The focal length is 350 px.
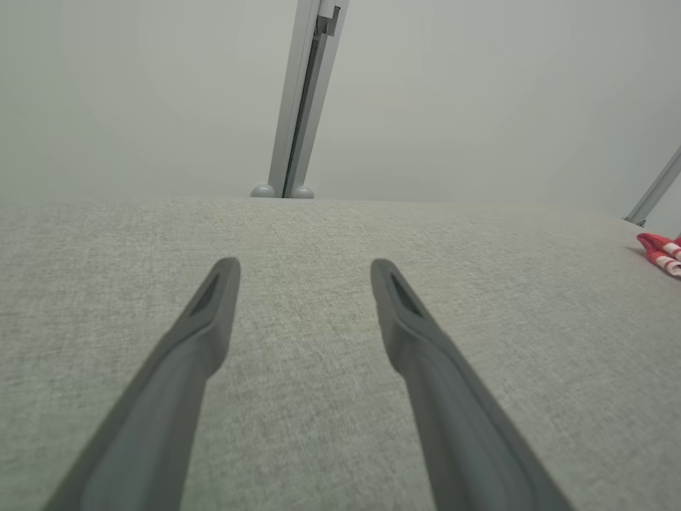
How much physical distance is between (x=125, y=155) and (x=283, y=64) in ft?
0.81

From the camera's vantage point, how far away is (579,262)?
29.0 centimetres

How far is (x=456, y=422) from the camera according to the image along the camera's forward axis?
61 millimetres

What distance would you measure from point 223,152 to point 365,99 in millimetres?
235

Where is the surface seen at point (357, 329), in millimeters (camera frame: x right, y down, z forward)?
(8, 34, 163)

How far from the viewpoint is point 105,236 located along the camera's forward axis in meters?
0.18

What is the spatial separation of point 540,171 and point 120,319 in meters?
0.88

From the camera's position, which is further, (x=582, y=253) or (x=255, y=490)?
(x=582, y=253)

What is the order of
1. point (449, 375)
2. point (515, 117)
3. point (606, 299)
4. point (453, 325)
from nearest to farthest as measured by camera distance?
point (449, 375) < point (453, 325) < point (606, 299) < point (515, 117)

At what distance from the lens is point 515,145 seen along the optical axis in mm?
723

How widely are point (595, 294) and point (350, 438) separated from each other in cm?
21.8

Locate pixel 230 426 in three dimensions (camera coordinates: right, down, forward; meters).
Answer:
(-0.036, 0.056, 0.113)

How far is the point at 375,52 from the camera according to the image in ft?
1.65

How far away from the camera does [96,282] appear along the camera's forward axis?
0.15 meters

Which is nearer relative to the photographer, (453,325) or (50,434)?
(50,434)

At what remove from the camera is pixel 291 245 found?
0.21 meters

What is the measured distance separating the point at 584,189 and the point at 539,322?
88.3cm

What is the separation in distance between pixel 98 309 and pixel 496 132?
2.385ft

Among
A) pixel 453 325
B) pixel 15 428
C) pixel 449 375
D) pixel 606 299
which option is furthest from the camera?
pixel 606 299

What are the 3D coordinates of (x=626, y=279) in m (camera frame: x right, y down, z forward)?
(0.224, 0.019, 0.282)

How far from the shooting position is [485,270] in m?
0.24

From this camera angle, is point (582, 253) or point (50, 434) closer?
point (50, 434)

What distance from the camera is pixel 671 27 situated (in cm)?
67.8
